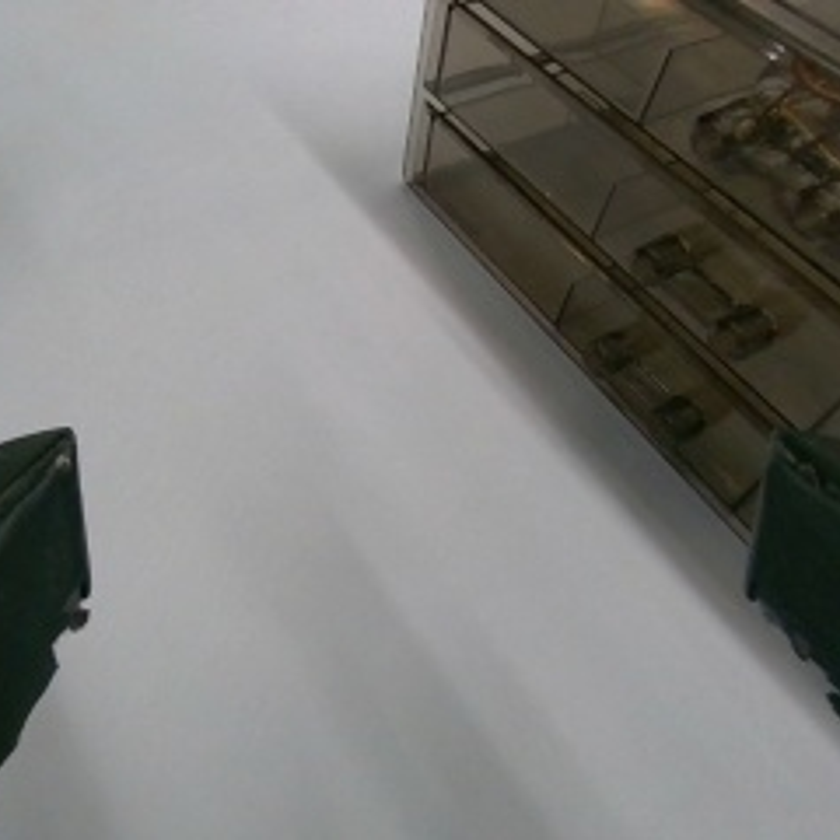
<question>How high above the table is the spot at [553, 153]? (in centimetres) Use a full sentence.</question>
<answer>The spot at [553, 153] is 5.1 cm above the table.</answer>
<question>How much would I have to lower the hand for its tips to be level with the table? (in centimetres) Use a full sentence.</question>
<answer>To bring its tips level with the table, the hand must descend 8.0 cm.</answer>
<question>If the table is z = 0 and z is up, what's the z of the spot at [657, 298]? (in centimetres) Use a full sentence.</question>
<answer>The spot at [657, 298] is 4.0 cm above the table.</answer>
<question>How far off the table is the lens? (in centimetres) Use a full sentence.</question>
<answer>The camera is 17.6 cm above the table.</answer>
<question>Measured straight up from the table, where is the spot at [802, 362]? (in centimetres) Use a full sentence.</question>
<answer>Relative to the table, the height of the spot at [802, 362] is 5.3 cm.</answer>
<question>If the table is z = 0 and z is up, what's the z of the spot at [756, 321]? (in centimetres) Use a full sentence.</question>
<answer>Relative to the table, the height of the spot at [756, 321] is 5.3 cm.</answer>
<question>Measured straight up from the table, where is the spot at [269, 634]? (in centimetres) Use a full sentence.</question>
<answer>Relative to the table, the height of the spot at [269, 634] is 0.0 cm.</answer>
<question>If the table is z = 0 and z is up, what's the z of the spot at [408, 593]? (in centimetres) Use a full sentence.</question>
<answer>Relative to the table, the height of the spot at [408, 593] is 0.0 cm.</answer>
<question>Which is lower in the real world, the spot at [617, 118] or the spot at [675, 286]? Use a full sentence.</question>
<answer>Of the spot at [617, 118] and the spot at [675, 286], the spot at [675, 286] is lower.</answer>
